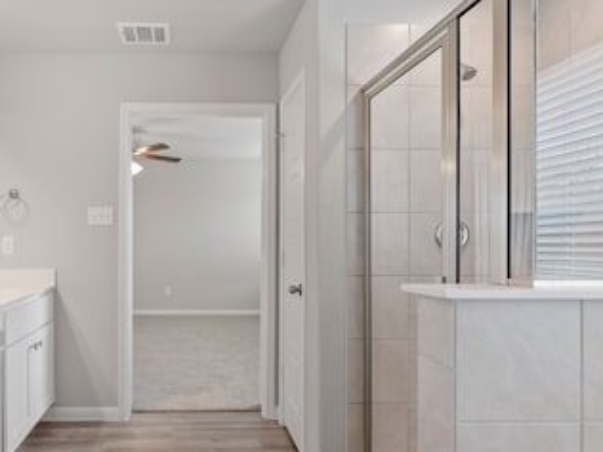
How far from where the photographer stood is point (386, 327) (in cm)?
242

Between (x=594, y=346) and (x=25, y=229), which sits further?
(x=25, y=229)

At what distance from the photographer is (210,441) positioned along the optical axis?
9.52ft

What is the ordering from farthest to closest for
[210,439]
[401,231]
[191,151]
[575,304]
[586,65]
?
[191,151] → [210,439] → [401,231] → [586,65] → [575,304]

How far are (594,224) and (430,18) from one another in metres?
1.50

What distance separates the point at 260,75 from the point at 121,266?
1.52m

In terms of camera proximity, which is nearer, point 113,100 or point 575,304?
point 575,304

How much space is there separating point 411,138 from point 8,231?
240 cm

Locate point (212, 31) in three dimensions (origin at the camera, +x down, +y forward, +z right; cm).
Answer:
(-111, 294, -53)

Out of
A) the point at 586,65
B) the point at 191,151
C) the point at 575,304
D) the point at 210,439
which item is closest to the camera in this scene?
the point at 575,304

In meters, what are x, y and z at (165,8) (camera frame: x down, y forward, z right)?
(-1.13, 2.61, -0.72)

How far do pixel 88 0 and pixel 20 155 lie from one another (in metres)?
1.12

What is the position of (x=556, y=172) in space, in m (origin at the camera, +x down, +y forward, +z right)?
(-0.13, 1.41, 0.59)

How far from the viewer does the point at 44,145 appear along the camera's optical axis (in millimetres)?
3031

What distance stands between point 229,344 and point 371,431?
339 cm

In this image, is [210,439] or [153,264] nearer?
[210,439]

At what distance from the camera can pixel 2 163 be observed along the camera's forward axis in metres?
2.96

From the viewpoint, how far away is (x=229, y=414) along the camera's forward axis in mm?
3383

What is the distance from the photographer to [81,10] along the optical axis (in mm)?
2535

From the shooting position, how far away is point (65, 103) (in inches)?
121

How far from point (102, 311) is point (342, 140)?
1821mm

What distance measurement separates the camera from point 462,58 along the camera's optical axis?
1.81 m

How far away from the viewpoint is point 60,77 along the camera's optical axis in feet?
10.0
